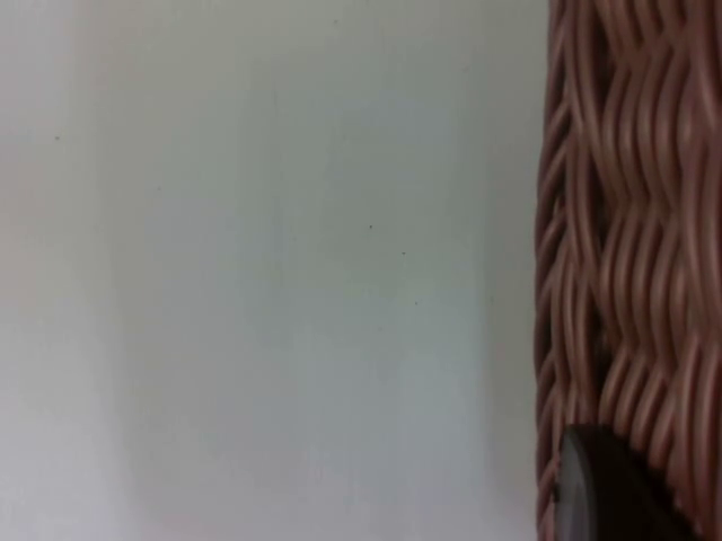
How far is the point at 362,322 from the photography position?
23.3 cm

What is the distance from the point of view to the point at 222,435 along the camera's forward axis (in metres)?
0.217

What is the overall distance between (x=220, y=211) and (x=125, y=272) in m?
0.033

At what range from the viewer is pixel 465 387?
0.256 meters

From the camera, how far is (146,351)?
204mm

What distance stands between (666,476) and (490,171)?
5.76 inches

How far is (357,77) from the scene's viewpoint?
0.727ft

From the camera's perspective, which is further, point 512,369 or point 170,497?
point 512,369

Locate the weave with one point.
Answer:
[632,225]

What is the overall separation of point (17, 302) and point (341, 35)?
0.405 ft

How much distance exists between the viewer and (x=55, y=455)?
19.7 centimetres

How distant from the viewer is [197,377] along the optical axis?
0.211 metres

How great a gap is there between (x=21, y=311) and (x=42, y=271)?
12 millimetres

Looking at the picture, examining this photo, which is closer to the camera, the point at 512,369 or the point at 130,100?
the point at 130,100

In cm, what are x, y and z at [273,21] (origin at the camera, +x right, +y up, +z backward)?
(-2.7, 7.9, -20.9)

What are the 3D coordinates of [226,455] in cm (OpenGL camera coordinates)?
(-4.3, -5.4, -21.9)

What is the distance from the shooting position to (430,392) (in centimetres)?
25.0
